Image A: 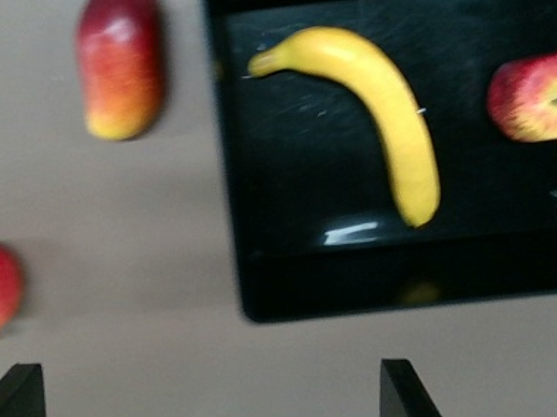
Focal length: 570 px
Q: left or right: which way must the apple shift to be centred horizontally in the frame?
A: left
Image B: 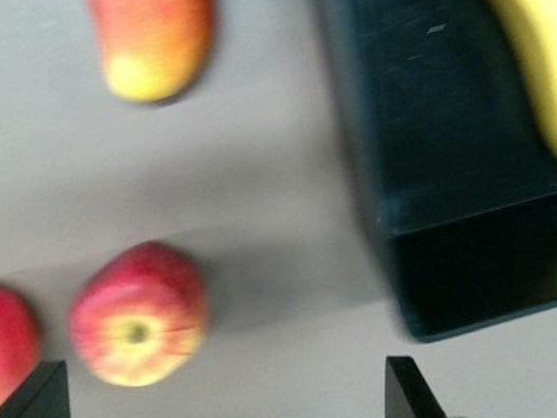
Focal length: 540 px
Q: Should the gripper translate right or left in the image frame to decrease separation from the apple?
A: left
